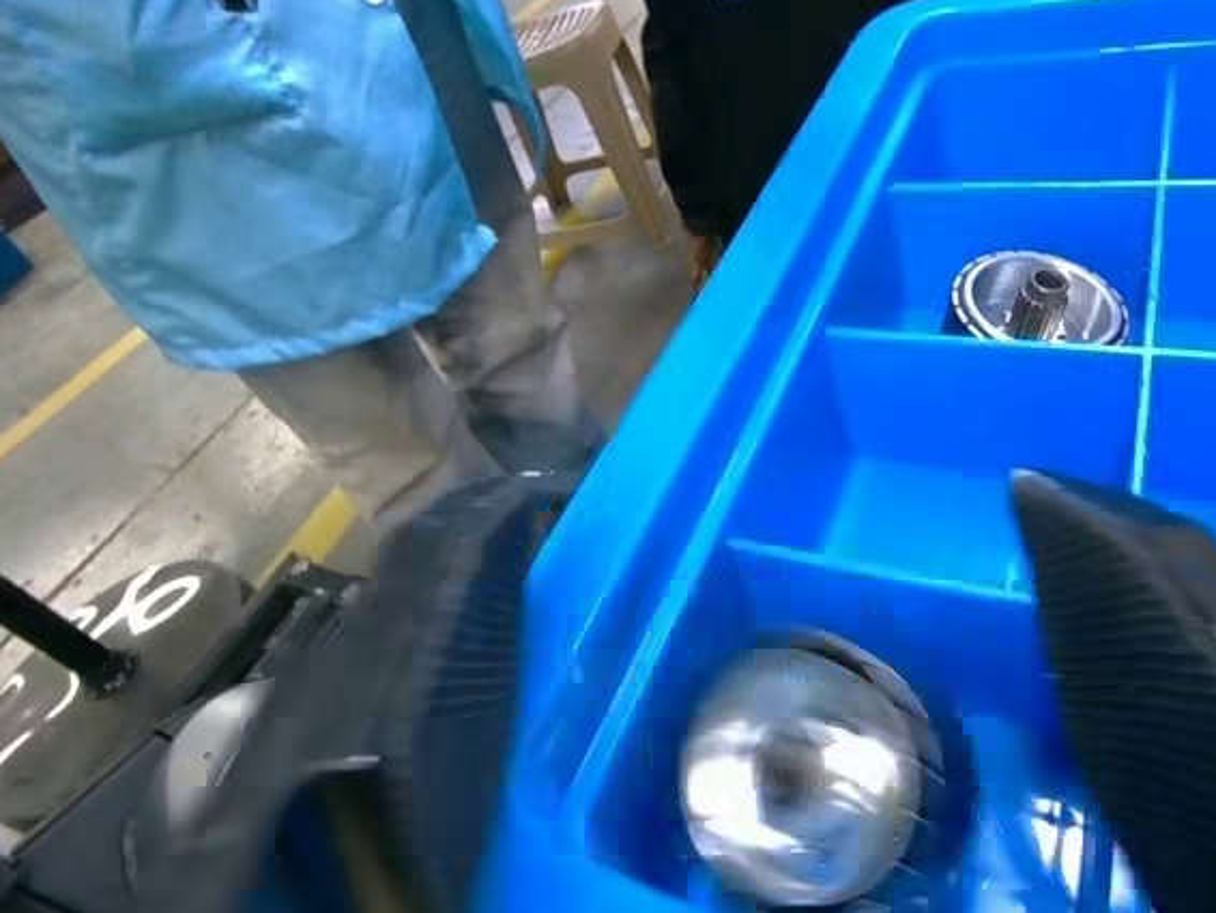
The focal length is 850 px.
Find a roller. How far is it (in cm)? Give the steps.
Position in the image: (808, 774)
Endpoints: (712, 869), (911, 693)
Size in the image = sqrt((911 - 712)**2 + (869 - 693)**2) = 266 px
Physical size ~ 3.3 cm
Distance from the camera = focal length * physical size / size in the image = 850 * 3.3 / 266 = 10.5 cm
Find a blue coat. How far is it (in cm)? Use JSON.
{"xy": [325, 110], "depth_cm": 58.2}
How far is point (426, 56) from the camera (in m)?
0.662
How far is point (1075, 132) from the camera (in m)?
0.205
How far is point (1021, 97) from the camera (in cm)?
20.7
